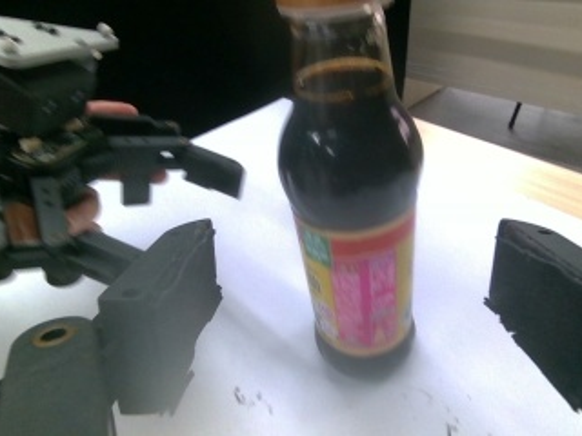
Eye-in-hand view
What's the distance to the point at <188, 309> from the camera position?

79 mm

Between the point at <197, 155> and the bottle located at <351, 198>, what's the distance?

128 mm

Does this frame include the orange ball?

no

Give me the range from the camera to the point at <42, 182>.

195 mm

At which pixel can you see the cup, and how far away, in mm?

not in view

